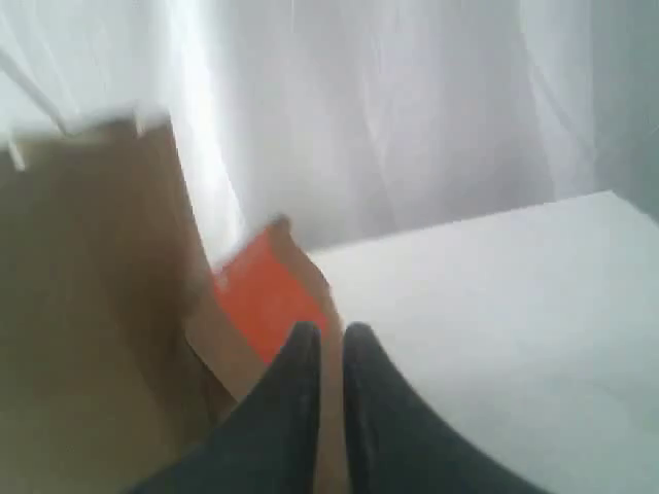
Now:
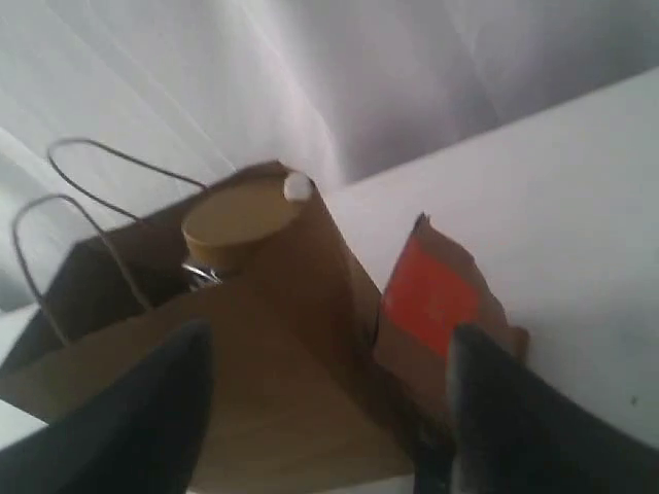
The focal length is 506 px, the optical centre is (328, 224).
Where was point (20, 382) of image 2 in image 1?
out of view
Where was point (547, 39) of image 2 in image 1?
[444, 161]
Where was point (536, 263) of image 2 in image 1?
[404, 332]
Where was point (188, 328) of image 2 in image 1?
on the gripper
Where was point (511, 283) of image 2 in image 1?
hidden
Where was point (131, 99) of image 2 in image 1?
hidden
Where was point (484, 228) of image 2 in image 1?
[362, 303]
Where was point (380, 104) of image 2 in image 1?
[291, 193]
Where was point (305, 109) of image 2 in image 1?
[218, 186]
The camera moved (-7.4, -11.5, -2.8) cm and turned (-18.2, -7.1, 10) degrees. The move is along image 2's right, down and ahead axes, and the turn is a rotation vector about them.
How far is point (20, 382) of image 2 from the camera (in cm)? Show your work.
Same point in image 1: out of view, so can't triangulate
Depth by eye ≈ 34.7 cm
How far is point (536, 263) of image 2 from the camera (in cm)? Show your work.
Same point in image 1: (404, 332)
Lens distortion: small
Corrected for the turn = (404, 332) rotated by (18.2, 7.1, -10) degrees = (472, 150)
Parallax in y = 150 − 263 = -113 px
Pixels from centre = 150 − 224 = -74 px
Depth = (focal length × move down − pixels from centre × move ahead) ÷ parallax = (506 × (-11.5) − (-74) × (-2.8)) ÷ (-113) = (-5819 − 207.2) ÷ (-113) = -6026.2 ÷ (-113) = 53.3 cm
